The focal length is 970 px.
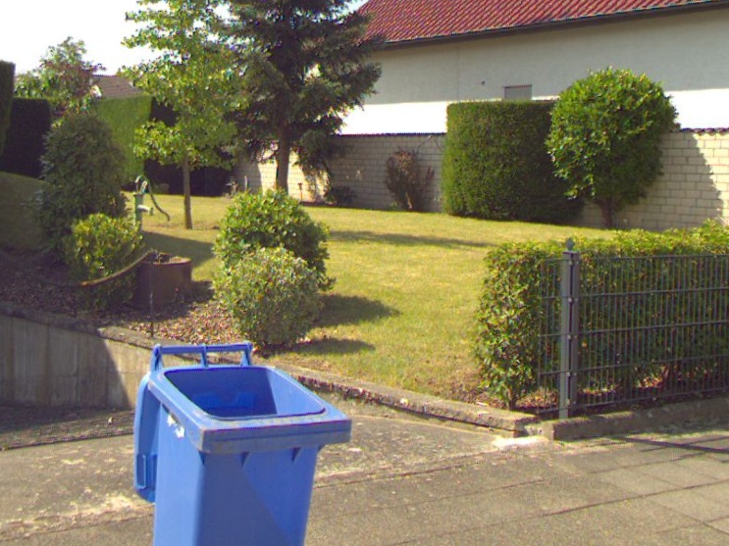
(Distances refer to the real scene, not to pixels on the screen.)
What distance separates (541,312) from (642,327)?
873 millimetres

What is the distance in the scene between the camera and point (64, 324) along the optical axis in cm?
871

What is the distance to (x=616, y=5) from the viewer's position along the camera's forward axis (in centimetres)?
1983

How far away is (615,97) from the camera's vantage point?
16384 mm

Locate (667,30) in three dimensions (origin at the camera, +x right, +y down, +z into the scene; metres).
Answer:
(5.74, -4.56, 20.00)

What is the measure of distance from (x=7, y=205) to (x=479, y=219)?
7436 mm

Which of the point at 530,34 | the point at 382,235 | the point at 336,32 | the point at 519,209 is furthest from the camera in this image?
the point at 530,34

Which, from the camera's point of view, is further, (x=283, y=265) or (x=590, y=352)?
(x=283, y=265)

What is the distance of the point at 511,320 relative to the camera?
6359mm

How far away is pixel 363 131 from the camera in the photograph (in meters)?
22.2

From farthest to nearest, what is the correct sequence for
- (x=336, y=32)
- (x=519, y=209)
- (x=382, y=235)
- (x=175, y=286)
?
(x=336, y=32) > (x=519, y=209) > (x=382, y=235) > (x=175, y=286)

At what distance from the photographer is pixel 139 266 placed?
9484 mm

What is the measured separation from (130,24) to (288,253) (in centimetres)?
702

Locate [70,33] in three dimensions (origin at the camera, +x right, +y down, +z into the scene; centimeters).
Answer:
(-2275, -1778, 7159)

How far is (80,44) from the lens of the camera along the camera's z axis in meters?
73.1

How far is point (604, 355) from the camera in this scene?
676 centimetres

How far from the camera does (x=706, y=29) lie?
19421 mm

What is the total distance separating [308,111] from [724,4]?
8330 mm

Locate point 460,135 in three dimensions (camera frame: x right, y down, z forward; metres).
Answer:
(1.68, -2.40, 18.05)

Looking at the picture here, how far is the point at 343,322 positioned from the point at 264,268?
3.47ft

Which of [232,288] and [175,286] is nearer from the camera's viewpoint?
[232,288]

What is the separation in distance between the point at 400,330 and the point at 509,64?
16011 mm
